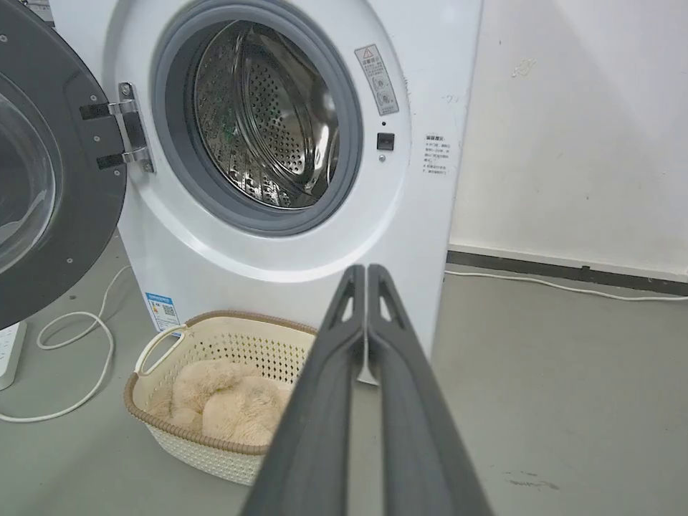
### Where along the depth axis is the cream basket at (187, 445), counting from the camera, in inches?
Maybe 19.9 inches.

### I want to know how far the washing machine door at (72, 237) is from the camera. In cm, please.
Roughly 54.3 centimeters from the viewpoint.

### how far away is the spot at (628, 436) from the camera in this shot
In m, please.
It's roughly 0.592 meters from the lens.

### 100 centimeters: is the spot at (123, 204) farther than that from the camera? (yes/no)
No

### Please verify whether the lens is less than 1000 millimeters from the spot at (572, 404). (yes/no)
Yes

